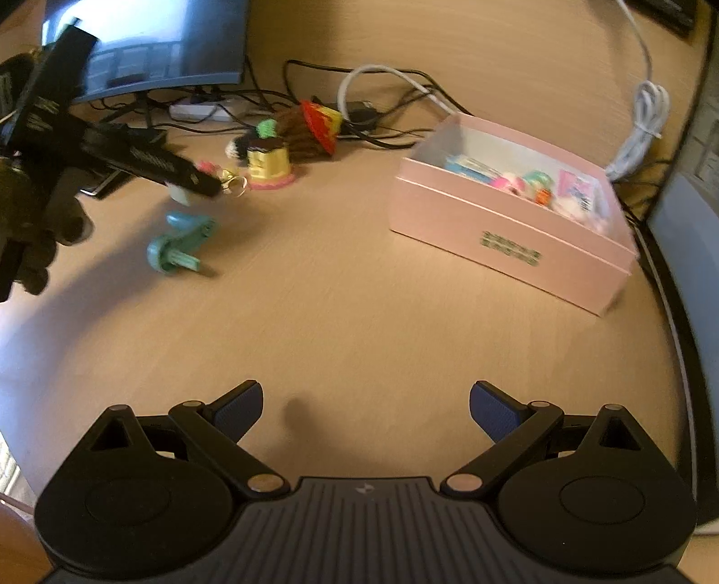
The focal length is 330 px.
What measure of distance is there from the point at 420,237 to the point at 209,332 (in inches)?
7.01

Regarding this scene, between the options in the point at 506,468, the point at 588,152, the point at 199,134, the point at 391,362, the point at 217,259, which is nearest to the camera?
the point at 506,468

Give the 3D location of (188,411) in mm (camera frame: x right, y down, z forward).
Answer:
(-47, 32, 81)

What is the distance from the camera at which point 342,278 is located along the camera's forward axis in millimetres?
245

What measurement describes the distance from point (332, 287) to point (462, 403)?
117 millimetres

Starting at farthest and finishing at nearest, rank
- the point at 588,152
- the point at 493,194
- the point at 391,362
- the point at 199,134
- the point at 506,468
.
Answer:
1. the point at 199,134
2. the point at 588,152
3. the point at 493,194
4. the point at 391,362
5. the point at 506,468

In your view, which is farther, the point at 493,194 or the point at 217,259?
the point at 217,259

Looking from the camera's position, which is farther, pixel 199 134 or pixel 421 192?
pixel 199 134

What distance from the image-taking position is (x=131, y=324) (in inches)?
8.02

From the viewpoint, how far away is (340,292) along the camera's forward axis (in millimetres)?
235

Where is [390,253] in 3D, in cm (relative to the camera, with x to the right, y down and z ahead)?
(2.5, -3.0, 26.6)

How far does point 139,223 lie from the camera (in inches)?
11.31

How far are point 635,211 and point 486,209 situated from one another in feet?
1.024

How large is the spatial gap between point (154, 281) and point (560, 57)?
1.637 ft

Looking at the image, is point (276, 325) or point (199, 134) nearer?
point (276, 325)

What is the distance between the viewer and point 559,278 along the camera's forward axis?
23.5cm

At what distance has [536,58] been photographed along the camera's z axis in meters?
0.309

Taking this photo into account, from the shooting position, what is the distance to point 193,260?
0.228 meters

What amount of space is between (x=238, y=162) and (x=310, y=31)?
249 millimetres

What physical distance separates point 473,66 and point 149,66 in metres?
0.484

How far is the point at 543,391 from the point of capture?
187 millimetres

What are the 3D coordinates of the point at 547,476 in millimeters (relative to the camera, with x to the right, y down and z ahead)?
(38, 36, 53)

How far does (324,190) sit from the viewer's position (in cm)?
32.9
